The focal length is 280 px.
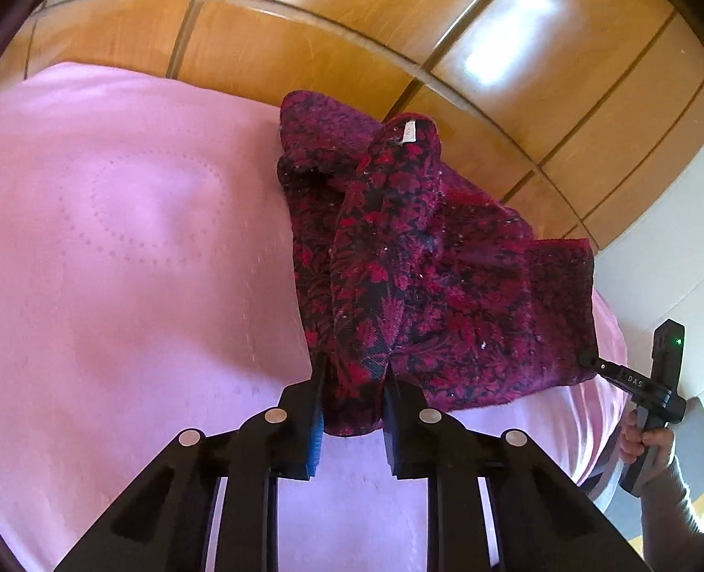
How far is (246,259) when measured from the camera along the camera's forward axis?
17.0cm

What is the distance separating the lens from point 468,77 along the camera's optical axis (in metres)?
0.397

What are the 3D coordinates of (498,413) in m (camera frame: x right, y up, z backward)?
(0.131, -0.113, -0.210)

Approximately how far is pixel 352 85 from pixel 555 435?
61.1 cm

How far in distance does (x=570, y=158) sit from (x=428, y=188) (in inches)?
30.50

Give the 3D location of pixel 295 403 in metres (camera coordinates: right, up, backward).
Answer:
(-0.018, -0.038, -0.084)

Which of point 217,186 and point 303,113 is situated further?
point 303,113

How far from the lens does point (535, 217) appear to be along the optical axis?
73.3 centimetres

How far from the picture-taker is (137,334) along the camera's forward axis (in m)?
0.109

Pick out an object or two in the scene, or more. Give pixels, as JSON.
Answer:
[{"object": "small white label", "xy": [407, 132]}]

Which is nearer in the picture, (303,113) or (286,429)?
(286,429)

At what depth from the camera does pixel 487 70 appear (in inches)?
15.00

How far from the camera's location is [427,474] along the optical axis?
0.064 m

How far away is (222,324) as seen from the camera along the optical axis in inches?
5.45

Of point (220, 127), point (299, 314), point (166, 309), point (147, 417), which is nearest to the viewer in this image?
point (147, 417)

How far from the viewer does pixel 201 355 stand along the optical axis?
0.123 meters

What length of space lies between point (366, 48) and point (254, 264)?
0.432 meters

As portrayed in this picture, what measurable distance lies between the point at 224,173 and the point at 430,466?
23.7 cm
